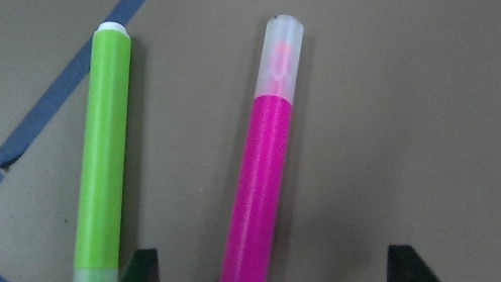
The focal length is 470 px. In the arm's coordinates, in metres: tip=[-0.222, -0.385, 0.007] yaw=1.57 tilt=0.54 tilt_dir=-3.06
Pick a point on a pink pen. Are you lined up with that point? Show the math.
Pink pen: at (256, 217)
Going straight down, the gripper lands at: (270, 267)
Offset right in the picture ≈ -0.004 m
Offset up in the picture ≈ 0.016 m
Picture right, in the arm's axes = (cos(yaw), sin(yaw)) = (cos(1.57), sin(1.57)) = (0.001, 1.000)
Picture up, in the arm's axes = (-sin(yaw), cos(yaw)) = (-1.000, 0.001)
Move = offset right × picture right + offset up × picture up = -0.004 × (0.001, 1.000) + 0.016 × (-1.000, 0.001) = (-0.016, -0.004) m
Goal = tip + move = (-0.222, -0.385) + (-0.016, -0.004) = (-0.238, -0.389) m
Length of the move = √((-0.016)² + (-0.004)²) = 0.016 m
Lined up (within 0.02 m)? 0.016 < 0.02, so yes
